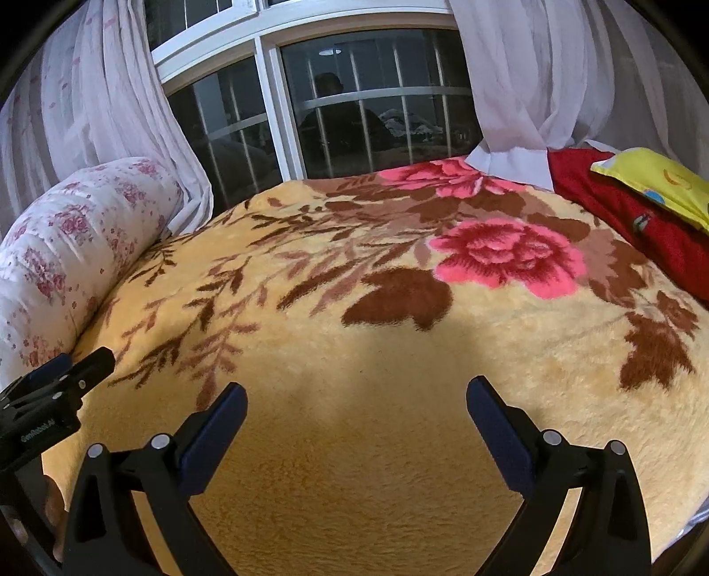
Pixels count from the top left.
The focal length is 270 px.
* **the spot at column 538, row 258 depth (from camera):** 26.0 cm
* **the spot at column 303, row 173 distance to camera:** 55.4 cm
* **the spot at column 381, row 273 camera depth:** 28.1 cm
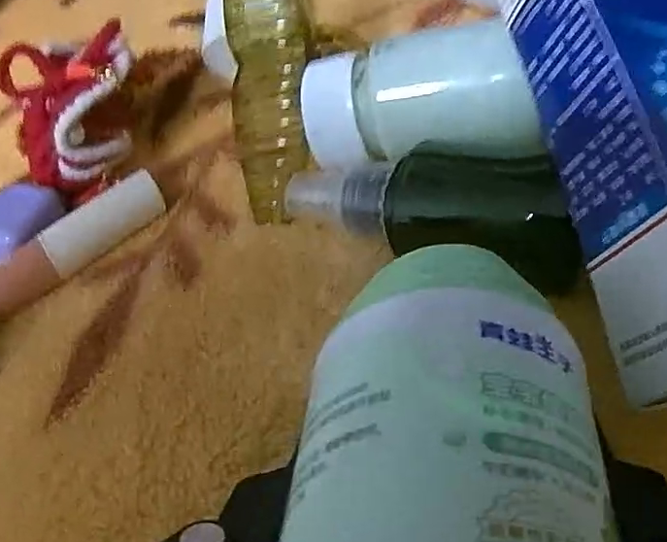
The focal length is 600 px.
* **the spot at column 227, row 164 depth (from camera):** 20.8 cm
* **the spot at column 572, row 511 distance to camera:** 6.5 cm
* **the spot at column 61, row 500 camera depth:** 12.1 cm
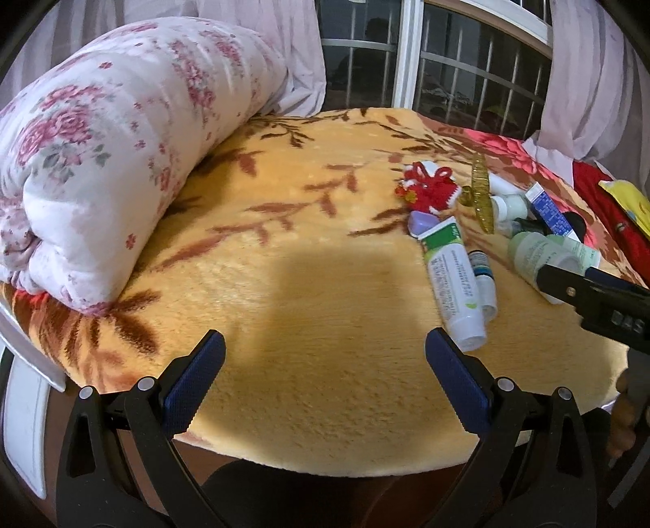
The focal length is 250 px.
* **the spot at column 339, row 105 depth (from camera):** 67.0 cm
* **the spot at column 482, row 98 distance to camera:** 55.8 cm
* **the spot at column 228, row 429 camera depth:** 10.0 cm
